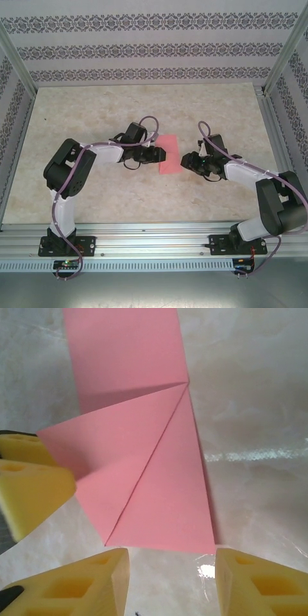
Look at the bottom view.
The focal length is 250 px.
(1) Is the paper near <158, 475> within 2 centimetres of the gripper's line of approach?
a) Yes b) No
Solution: a) Yes
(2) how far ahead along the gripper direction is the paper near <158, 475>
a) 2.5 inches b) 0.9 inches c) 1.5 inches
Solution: a) 2.5 inches
